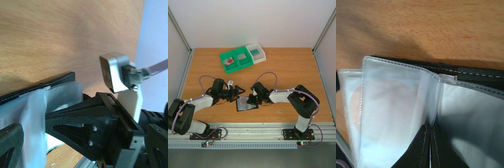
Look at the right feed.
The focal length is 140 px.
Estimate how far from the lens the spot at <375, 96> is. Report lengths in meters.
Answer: 0.121 m
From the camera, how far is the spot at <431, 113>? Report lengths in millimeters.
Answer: 87 mm
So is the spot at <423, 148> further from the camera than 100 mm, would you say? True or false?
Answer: False
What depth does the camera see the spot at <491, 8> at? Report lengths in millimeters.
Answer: 58 mm
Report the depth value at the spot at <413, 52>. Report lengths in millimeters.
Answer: 97 mm
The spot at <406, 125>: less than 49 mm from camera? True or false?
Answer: False
